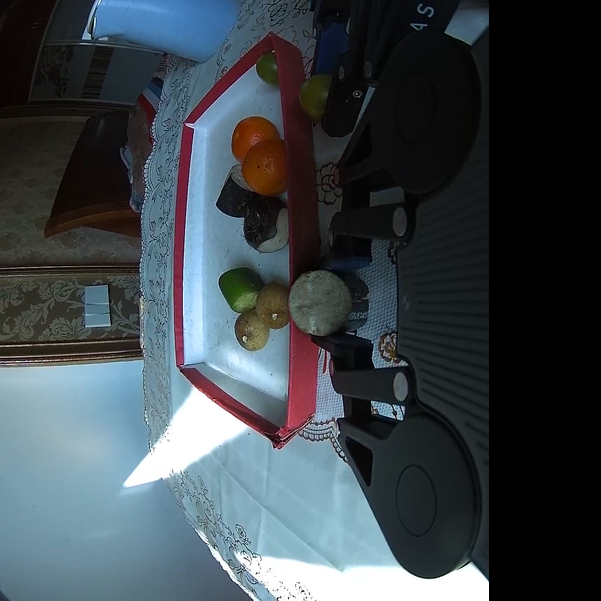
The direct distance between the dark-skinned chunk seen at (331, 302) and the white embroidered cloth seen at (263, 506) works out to 0.235 m.
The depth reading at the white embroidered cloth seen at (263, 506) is 0.233 m.
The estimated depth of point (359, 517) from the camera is 0.141 m.
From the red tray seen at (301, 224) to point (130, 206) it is 1.153 m.
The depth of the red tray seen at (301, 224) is 0.160 m.
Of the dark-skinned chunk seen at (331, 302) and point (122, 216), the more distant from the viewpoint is point (122, 216).
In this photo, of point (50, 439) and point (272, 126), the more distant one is point (50, 439).
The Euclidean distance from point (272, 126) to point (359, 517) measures 0.296 m.
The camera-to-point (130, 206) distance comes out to 1.099 m.
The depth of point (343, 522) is 0.151 m.
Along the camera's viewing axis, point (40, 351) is 0.668 m out.
